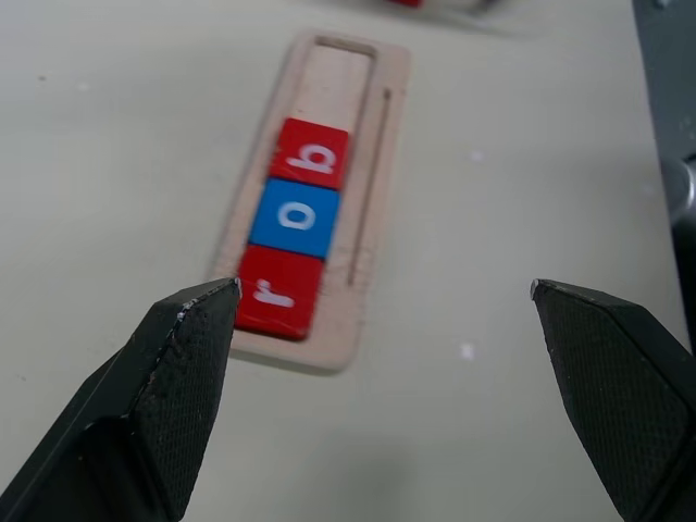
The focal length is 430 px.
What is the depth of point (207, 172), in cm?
18.3
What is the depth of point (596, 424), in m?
0.077
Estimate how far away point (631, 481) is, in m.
0.068
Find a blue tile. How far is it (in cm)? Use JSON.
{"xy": [296, 212], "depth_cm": 17.1}
